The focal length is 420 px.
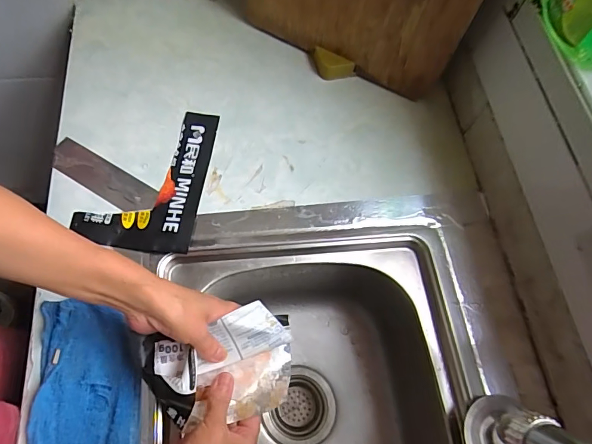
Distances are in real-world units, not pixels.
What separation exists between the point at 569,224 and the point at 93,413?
20.96 inches

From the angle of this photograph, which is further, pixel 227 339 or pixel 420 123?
pixel 420 123

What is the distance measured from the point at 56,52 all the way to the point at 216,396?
2.295 feet

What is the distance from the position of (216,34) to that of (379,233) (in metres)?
0.416

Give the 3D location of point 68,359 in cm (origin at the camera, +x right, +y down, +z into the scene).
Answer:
(-24.9, 15.1, 44.1)

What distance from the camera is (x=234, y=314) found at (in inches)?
17.52

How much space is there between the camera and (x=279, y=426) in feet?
2.014

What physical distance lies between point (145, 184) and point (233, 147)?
132mm

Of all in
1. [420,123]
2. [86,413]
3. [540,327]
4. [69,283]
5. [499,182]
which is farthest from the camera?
[420,123]

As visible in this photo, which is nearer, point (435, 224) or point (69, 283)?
point (69, 283)

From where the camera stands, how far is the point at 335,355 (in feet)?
2.173

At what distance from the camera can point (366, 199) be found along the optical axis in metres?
0.577

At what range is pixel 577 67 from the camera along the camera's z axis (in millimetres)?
473

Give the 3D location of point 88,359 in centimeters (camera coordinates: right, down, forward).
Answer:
(-22.7, 15.0, 44.2)

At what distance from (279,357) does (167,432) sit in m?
0.141

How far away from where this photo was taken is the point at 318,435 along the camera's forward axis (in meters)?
0.608

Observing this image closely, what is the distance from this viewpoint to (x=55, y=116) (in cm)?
86.0

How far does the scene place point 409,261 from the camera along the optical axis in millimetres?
558

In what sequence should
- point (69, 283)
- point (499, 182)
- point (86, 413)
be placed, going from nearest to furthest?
point (69, 283) → point (86, 413) → point (499, 182)

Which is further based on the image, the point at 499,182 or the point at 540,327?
the point at 499,182

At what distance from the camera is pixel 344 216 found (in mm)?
561

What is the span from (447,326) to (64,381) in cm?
44.4

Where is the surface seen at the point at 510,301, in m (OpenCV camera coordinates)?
(0.262, 0.098, 0.539)
